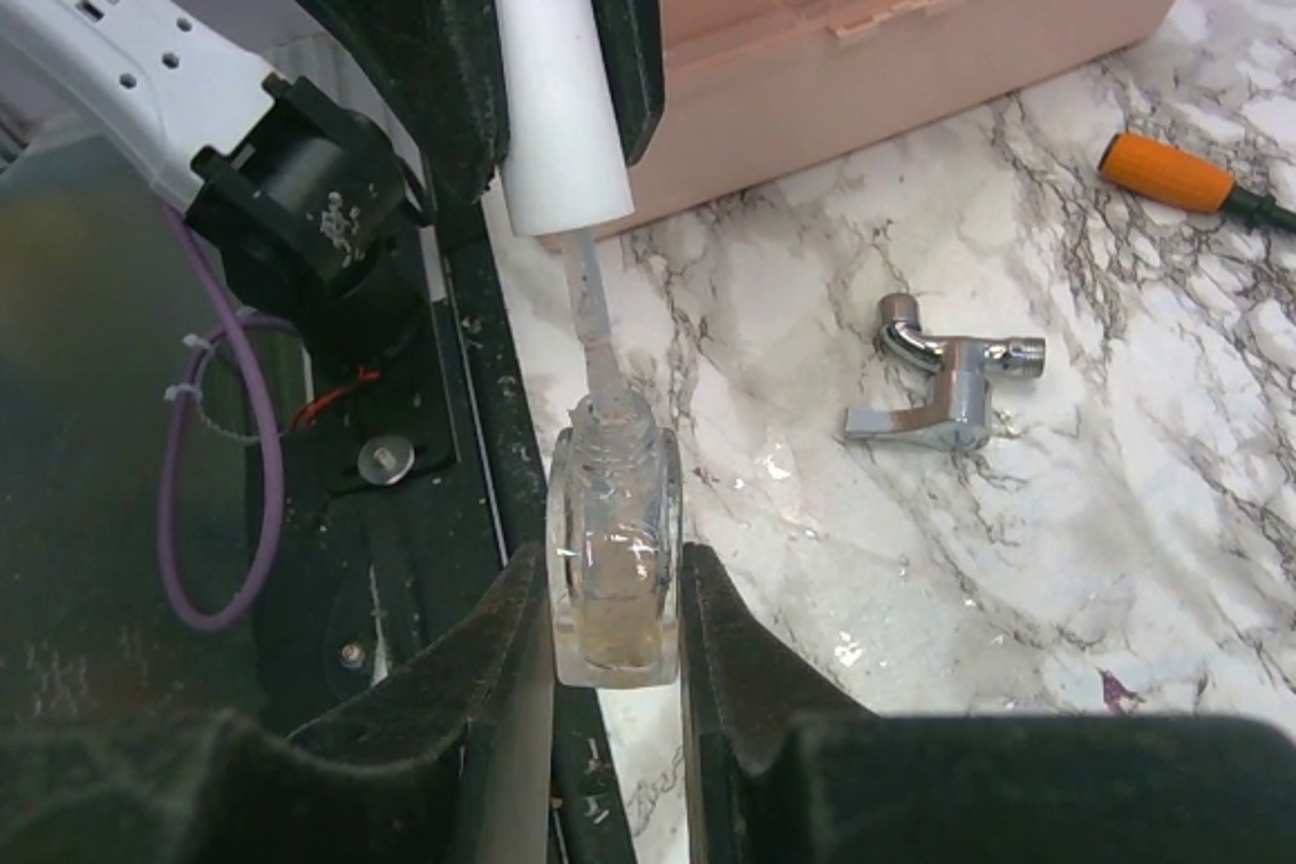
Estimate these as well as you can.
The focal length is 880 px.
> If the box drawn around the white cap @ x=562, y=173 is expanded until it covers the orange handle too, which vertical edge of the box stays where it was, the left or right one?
left
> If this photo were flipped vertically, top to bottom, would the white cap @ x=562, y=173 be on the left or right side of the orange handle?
left
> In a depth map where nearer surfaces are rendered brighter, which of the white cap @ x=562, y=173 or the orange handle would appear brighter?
the white cap
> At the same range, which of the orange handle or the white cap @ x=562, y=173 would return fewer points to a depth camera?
the white cap
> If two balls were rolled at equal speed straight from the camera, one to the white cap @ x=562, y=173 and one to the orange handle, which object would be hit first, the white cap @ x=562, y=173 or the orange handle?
the white cap
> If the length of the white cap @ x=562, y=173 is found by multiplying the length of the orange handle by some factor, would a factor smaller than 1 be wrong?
no
